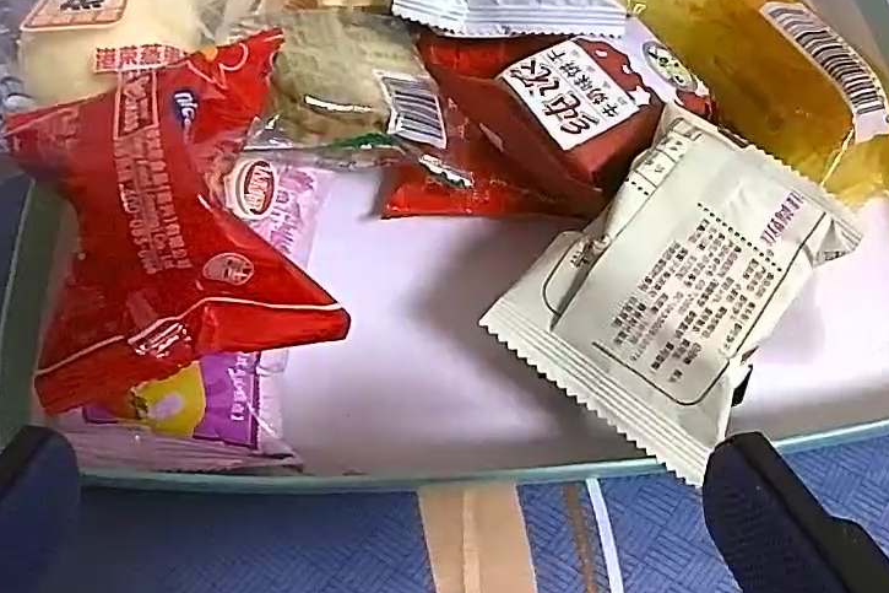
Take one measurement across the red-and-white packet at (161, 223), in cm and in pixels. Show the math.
Actual size ≈ 6.2 cm
Edges: (123, 75), (196, 360)
Apparent size = √((196 − 123)² + (360 − 75)²) = 294 px
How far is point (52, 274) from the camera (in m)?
0.21
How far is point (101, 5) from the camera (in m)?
0.19
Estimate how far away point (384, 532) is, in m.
0.18
